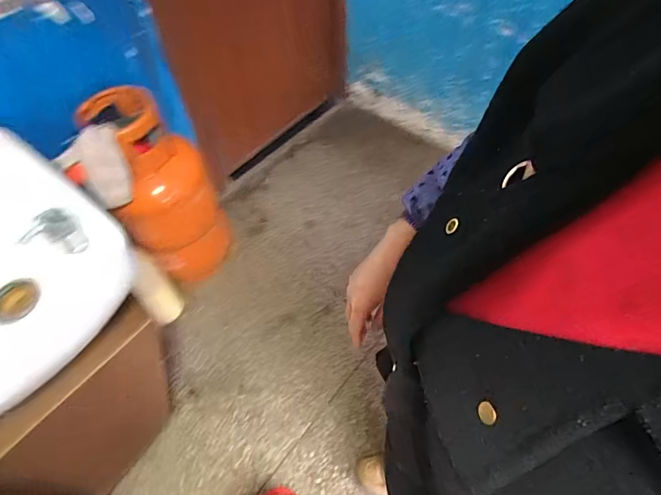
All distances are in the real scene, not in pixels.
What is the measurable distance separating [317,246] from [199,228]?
0.459 metres

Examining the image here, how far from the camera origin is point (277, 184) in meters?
1.700

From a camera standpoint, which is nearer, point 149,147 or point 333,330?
point 149,147

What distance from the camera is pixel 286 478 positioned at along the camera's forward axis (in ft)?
3.722

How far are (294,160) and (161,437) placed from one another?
1.179 meters

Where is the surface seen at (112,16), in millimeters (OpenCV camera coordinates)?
(-575, -612, 1061)

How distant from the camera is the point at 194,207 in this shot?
1.237m

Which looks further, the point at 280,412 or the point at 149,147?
the point at 280,412

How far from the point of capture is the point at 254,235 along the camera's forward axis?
1.578 meters

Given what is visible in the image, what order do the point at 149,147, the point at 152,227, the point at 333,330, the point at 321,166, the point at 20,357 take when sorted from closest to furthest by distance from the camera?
1. the point at 20,357
2. the point at 149,147
3. the point at 152,227
4. the point at 333,330
5. the point at 321,166

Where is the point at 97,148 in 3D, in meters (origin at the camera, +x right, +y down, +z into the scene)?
(-0.557, -0.236, 0.962)

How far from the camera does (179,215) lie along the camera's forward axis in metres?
1.222

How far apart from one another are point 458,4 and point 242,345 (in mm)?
1419

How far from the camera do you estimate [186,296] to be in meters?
1.369

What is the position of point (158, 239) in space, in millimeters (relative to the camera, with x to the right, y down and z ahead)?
(-517, -25, 1210)

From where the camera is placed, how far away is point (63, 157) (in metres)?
0.913

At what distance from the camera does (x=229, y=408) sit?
1246mm

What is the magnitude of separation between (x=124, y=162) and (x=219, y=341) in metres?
0.654

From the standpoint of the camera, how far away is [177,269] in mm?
1326

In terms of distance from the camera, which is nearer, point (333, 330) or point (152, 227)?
point (152, 227)

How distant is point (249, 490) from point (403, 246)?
992mm

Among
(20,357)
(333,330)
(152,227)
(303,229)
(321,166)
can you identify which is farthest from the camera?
(321,166)

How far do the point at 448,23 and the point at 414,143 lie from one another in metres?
0.511
